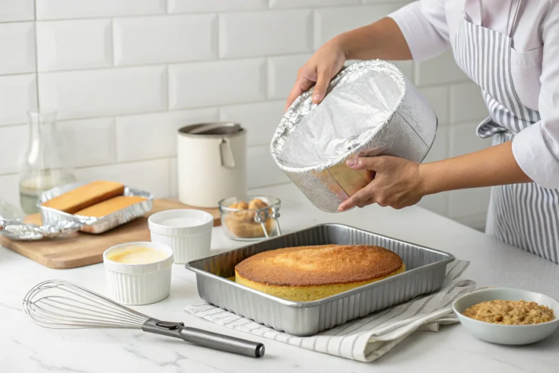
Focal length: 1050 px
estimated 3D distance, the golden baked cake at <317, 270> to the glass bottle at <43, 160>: 0.64 m
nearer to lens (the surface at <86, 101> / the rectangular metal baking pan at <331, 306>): the rectangular metal baking pan at <331, 306>
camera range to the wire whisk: 1.44 m
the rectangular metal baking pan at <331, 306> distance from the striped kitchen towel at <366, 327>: 0.06 m
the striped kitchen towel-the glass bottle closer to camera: the striped kitchen towel
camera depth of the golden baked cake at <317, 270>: 1.44 m
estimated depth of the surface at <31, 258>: 1.68 m
